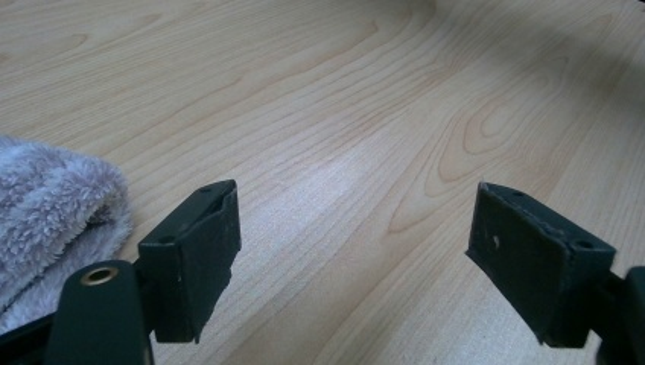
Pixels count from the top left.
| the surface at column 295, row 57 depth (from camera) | 22.3cm |
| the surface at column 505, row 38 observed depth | 28.1cm |
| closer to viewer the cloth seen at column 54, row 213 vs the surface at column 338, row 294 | the cloth seen at column 54, row 213 |
